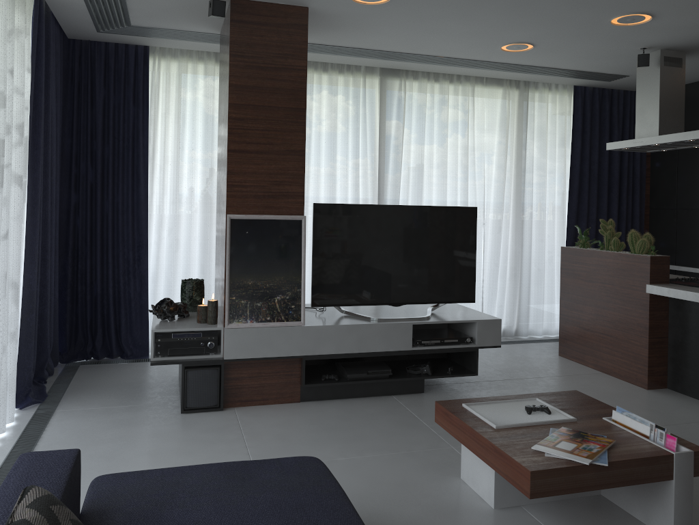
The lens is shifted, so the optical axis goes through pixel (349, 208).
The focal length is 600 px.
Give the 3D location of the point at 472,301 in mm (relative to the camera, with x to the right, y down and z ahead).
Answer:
(895, 675, 4407)

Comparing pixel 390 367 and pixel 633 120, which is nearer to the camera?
pixel 390 367

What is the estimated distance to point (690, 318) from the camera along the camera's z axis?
13.8 feet

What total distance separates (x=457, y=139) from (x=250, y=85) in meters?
2.62

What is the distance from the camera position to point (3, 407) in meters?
3.24

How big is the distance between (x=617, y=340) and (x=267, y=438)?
2.86m

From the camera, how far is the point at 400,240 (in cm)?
424

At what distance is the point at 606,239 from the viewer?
4.85m

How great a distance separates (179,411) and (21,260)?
1.32 metres

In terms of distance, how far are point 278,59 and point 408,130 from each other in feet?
6.93

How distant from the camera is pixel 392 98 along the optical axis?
5.65 meters

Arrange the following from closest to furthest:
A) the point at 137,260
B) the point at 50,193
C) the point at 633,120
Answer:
the point at 50,193 → the point at 137,260 → the point at 633,120

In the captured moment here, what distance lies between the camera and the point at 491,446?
2401 mm

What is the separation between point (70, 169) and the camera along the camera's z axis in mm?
4789

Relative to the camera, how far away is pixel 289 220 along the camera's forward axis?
12.7 ft

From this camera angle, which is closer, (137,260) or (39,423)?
(39,423)

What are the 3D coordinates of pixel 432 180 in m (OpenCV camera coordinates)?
(0.79, -0.27, 5.76)

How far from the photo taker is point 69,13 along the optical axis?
4128mm

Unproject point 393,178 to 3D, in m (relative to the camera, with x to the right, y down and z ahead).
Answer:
(0.41, -0.28, 5.65)

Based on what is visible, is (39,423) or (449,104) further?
(449,104)

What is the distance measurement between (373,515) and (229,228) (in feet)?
6.22

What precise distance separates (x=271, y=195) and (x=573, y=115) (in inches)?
145

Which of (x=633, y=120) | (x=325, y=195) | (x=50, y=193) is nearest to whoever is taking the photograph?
(x=50, y=193)
